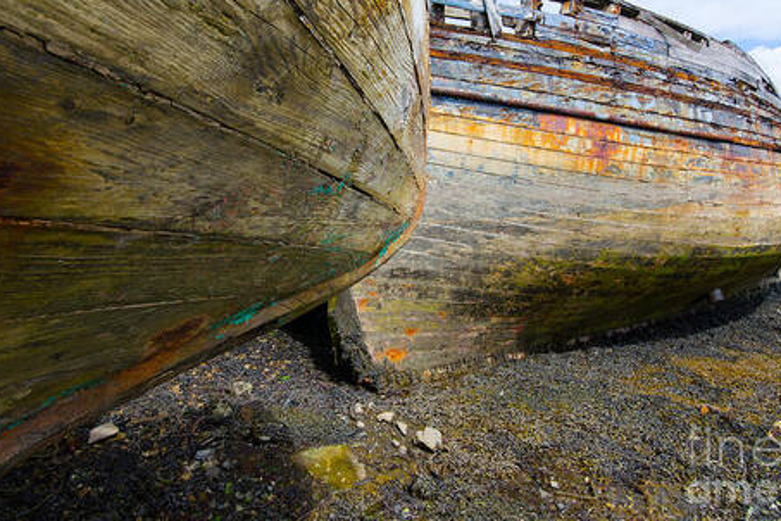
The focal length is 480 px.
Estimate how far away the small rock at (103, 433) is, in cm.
280.7
